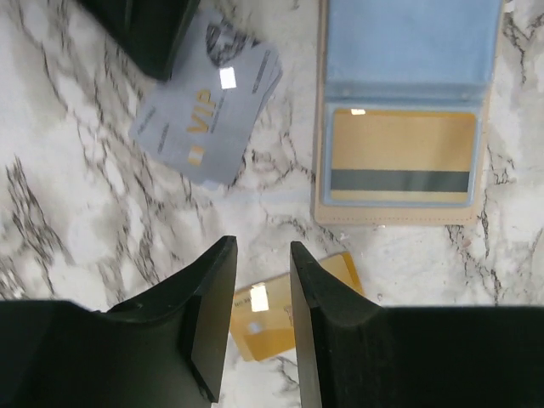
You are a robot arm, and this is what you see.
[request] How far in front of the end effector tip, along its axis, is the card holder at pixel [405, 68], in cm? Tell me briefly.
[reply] The card holder at pixel [405, 68]: 10.9 centimetres.
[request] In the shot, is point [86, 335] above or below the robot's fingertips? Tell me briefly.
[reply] Point [86, 335] appears below the robot's fingertips in the shot.
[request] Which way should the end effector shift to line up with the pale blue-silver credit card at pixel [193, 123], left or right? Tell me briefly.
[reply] For the pale blue-silver credit card at pixel [193, 123], it's left.
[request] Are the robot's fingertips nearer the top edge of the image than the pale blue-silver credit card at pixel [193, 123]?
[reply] No.
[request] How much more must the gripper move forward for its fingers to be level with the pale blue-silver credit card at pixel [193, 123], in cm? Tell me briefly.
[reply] Around 8.8 centimetres to go.
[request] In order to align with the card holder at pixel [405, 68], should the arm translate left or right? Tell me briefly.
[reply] The card holder at pixel [405, 68]? right.
